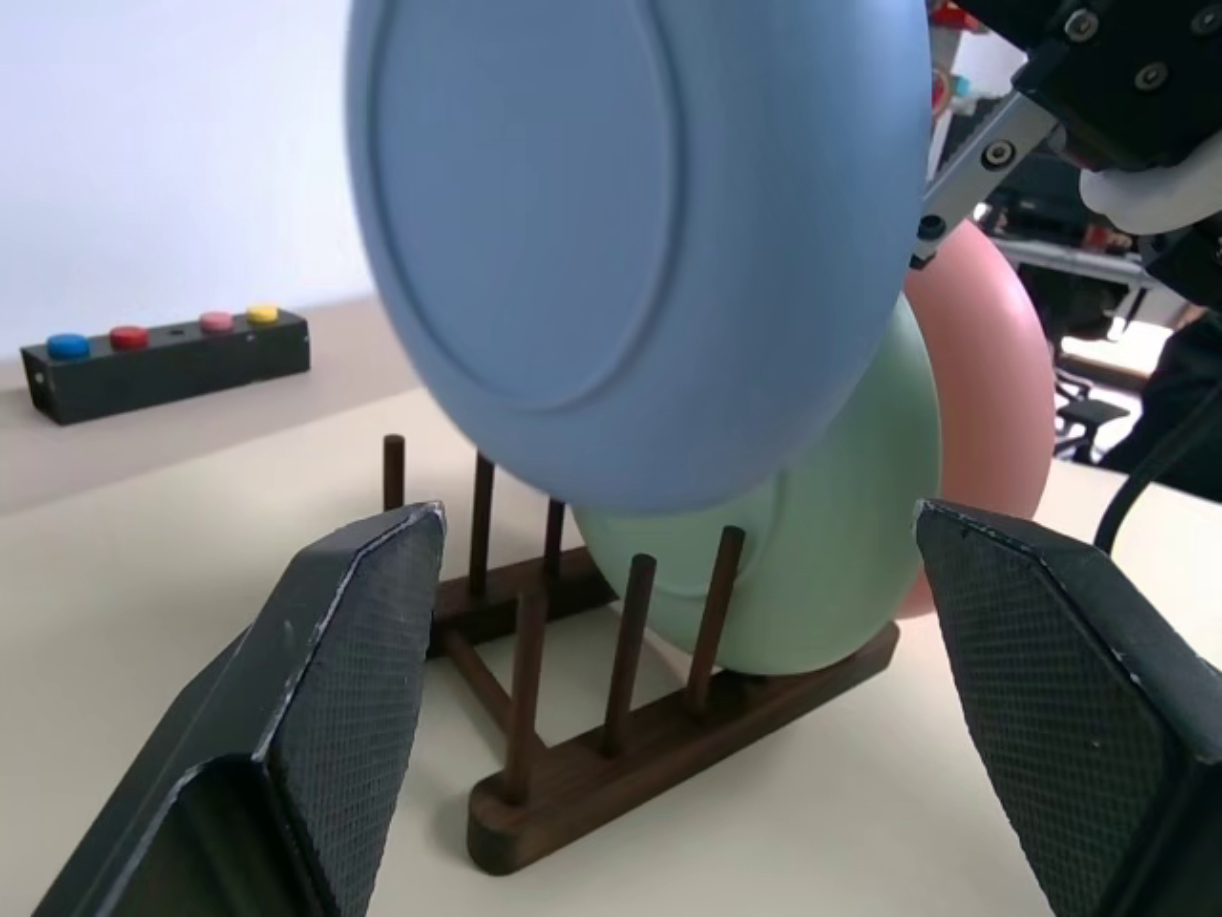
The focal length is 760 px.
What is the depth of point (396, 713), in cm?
8.2
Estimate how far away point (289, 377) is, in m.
0.574
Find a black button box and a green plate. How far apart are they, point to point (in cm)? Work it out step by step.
Black button box: at (163, 356), depth ≈ 49.7 cm
Green plate: at (812, 545), depth ≈ 25.2 cm
Gap across the image ≈ 37.7 cm
Depth gap = 49.7 − 25.2 = 24.5 cm
Total distance = √(gap across the image² + depth gap²) = √(37.7² + 24.5²) = 45.0 cm
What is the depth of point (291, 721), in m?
0.060
